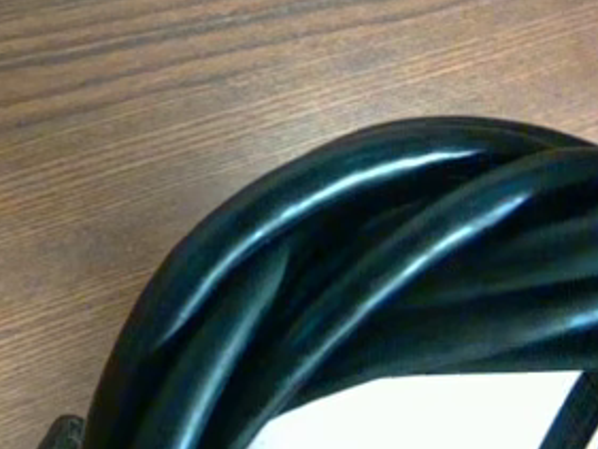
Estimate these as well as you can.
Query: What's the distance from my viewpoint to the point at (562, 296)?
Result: 0.084 m
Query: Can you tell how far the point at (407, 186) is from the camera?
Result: 0.091 m
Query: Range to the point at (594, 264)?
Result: 0.085 m
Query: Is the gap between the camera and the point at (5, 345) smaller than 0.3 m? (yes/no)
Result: Yes
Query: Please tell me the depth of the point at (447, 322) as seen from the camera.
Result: 0.085 m
